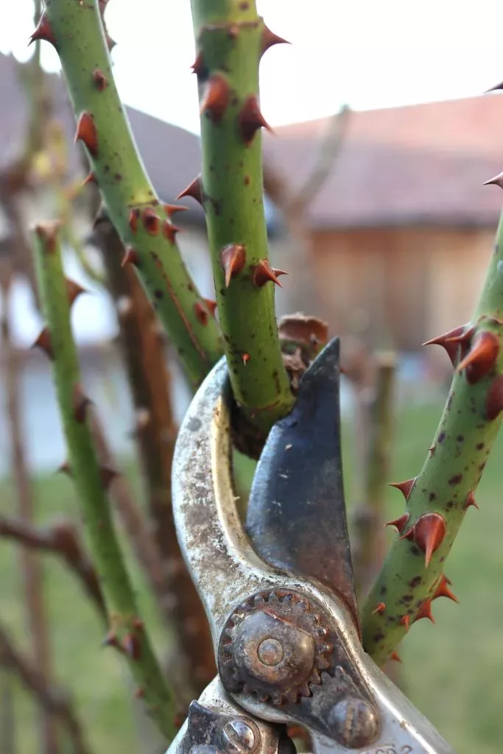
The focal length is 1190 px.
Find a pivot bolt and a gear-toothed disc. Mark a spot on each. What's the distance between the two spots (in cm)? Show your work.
Pivot bolt: pixel (353, 722), depth ≈ 23.4 cm
Gear-toothed disc: pixel (274, 647), depth ≈ 23.6 cm
Difference in the image plane ≈ 2.1 cm
Depth difference = 23.6 − 23.4 = 0.2 cm
Total distance = √(difference in the image plane² + depth difference²) = √(2.1² + 0.2²) = 2.1 cm
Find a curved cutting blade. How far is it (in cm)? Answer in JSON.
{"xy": [305, 487], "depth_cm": 25.4}
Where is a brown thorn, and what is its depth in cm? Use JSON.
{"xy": [480, 356], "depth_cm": 21.4}
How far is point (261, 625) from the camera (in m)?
0.238
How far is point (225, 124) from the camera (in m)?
0.208
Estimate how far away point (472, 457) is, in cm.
22.6
